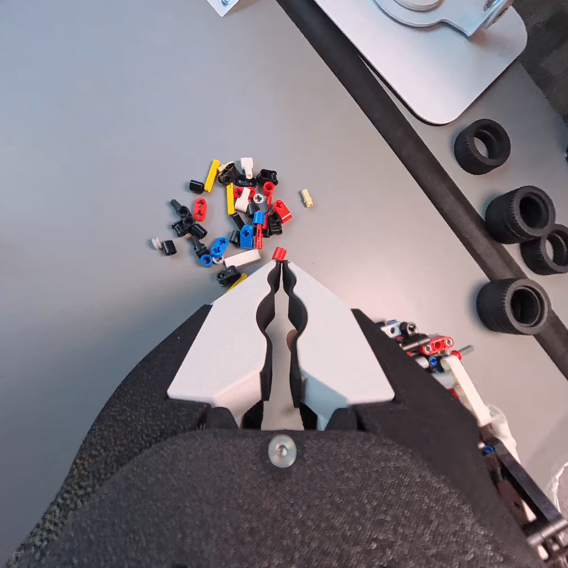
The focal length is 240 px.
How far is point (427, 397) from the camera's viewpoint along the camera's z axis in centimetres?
6.4

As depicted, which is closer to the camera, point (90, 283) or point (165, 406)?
point (165, 406)

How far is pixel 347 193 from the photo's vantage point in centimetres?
18.6

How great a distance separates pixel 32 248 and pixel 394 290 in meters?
0.245

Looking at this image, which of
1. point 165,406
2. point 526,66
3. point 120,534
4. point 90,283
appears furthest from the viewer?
point 526,66

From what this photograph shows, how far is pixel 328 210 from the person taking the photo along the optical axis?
0.598 ft

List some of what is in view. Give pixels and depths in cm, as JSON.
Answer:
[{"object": "half-built model", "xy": [436, 353], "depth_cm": 15.6}]

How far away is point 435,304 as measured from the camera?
190 millimetres

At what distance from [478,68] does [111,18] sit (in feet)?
0.991

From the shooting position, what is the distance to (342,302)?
0.098 meters

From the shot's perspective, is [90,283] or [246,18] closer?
[90,283]

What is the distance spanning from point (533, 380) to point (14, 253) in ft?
1.268

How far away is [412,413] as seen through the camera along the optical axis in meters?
0.060

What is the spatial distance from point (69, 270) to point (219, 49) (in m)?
0.192

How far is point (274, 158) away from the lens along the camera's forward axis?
17.9cm

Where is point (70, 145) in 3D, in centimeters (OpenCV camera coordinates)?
(-13.9, -9.1, 15.6)

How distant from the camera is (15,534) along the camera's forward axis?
0.429 feet

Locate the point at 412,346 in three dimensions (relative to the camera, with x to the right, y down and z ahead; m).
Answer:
(0.078, 0.038, 0.145)
